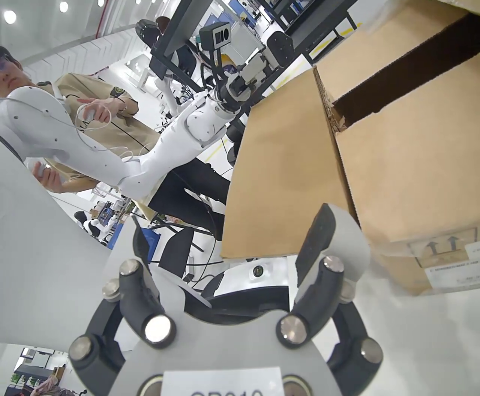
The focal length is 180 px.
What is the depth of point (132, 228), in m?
0.101
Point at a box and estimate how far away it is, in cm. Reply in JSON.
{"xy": [399, 90], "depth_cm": 23.9}
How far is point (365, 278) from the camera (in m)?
0.230
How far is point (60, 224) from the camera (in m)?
0.280
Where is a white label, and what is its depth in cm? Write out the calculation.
Location: (250, 381)
Edge pixels: (162, 381), (282, 381)
Apparent span = 282 - 162 = 120 px
Real span ≈ 3.1 cm
Depth = focal length × real span / apparent span = 180 × 3.1 / 120 = 4.7 cm
